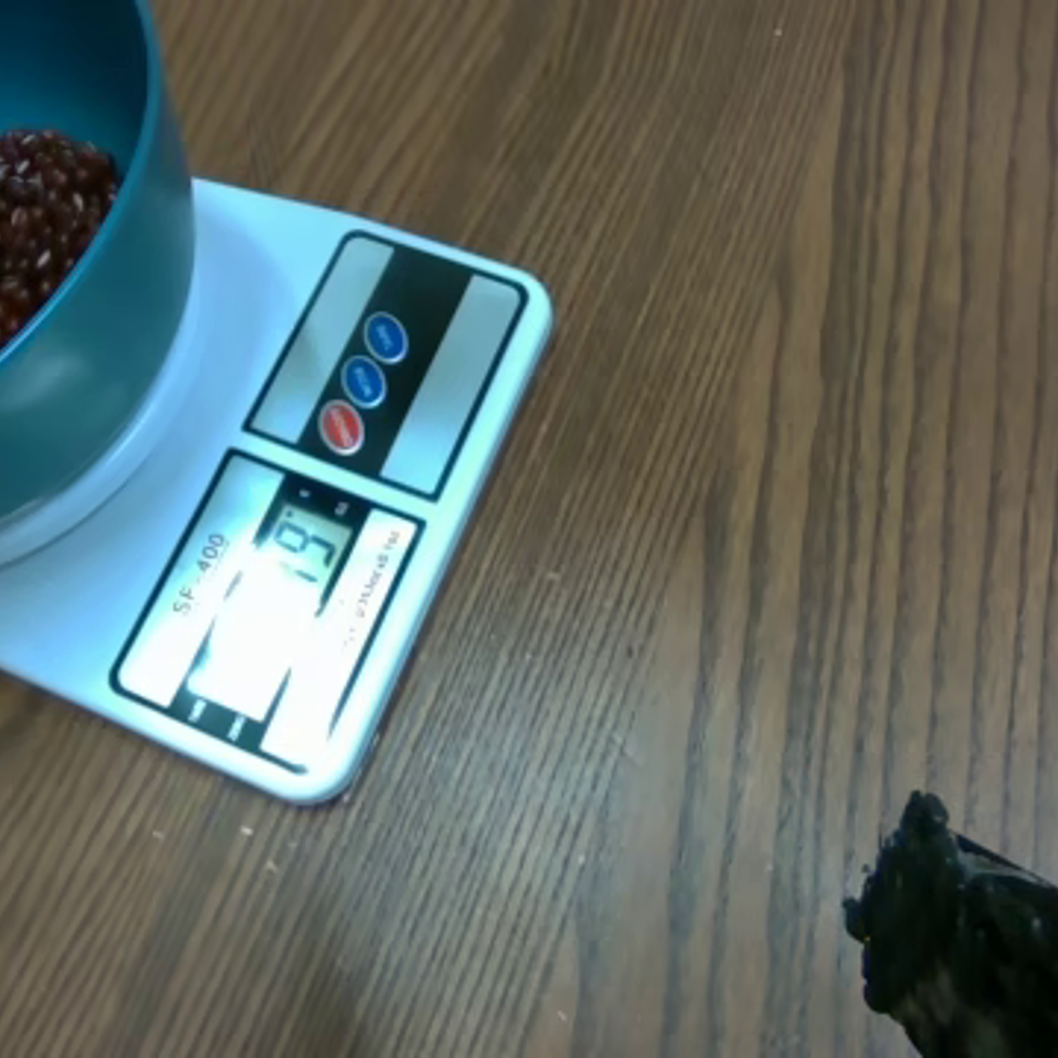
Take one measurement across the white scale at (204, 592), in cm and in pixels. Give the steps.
True size: about 15.0 cm
Edges: (66, 697), (295, 203)
Size in the image = sqrt((295 - 66)^2 + (697 - 203)^2) = 544 px
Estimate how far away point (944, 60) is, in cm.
28.5
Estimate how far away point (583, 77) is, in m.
0.306
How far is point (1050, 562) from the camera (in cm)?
22.4
